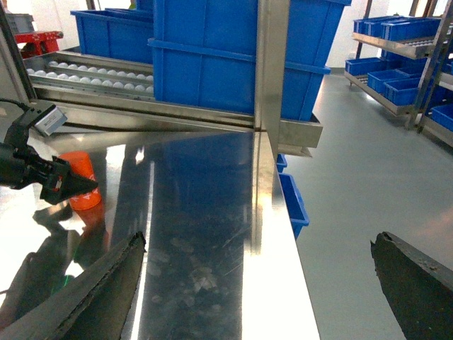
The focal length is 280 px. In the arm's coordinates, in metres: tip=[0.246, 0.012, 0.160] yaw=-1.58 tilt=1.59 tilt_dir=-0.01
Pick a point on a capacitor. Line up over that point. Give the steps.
Capacitor: at (85, 171)
Spot straight below the gripper: below the picture
Offset right in the picture ≈ -0.233 m
Offset up in the picture ≈ 0.294 m
Picture right, in the arm's axes = (cos(yaw), sin(yaw)) = (cos(-1.58), sin(-1.58)) = (-0.009, -1.000)
Picture up, in the arm's axes = (-sin(yaw), cos(yaw)) = (1.000, -0.009)
Move = offset right × picture right + offset up × picture up = -0.233 × (-0.009, -1.000) + 0.294 × (1.000, -0.009) = (0.296, 0.230) m
New position = tip + move = (0.246, 0.012) + (0.296, 0.230) = (0.542, 0.242) m
Length of the move = √(0.296² + 0.230²) = 0.375 m
Lined up before the move (within 0.02 m)? 0.375 ≥ 0.02, so no
